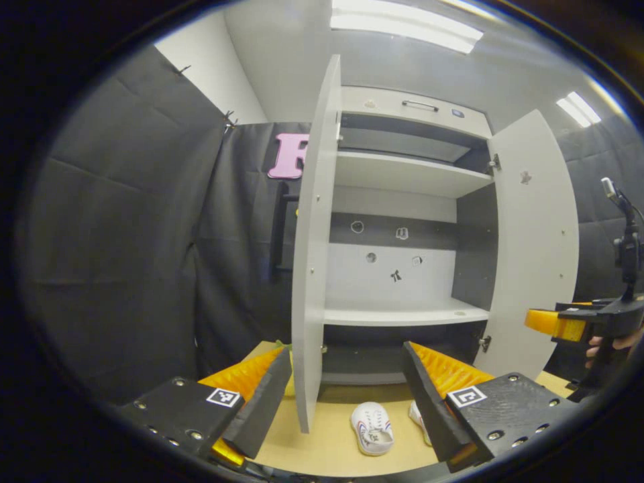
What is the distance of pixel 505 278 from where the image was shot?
1.379ft

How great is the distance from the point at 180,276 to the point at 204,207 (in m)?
0.398

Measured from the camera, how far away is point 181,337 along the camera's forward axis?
0.784 metres

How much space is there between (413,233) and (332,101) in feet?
1.994

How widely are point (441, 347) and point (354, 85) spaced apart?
1.134 m

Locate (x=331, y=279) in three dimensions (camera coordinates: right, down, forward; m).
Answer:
(0.034, 0.160, 0.783)

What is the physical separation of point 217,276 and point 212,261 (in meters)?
0.084

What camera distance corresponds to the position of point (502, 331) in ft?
1.219

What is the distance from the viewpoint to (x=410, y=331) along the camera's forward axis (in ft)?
2.332

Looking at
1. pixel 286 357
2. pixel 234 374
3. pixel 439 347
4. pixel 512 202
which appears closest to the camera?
pixel 234 374

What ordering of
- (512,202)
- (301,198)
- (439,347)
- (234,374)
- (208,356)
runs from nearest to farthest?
(234,374), (301,198), (512,202), (439,347), (208,356)

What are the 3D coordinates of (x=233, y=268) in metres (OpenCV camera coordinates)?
(-0.406, 0.138, 0.916)

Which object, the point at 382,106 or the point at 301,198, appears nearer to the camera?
the point at 301,198

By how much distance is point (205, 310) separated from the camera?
89.3 centimetres

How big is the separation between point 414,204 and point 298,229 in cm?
64.9

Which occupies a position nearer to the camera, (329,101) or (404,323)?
(329,101)

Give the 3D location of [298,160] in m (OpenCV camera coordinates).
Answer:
(-0.121, -0.446, 0.977)

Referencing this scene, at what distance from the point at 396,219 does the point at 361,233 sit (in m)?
0.145

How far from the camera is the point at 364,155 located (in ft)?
1.866

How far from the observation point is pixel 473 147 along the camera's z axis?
1.944 ft

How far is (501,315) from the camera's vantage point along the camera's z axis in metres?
0.398

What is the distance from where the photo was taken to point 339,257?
2.558 feet

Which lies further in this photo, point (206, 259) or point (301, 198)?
point (206, 259)
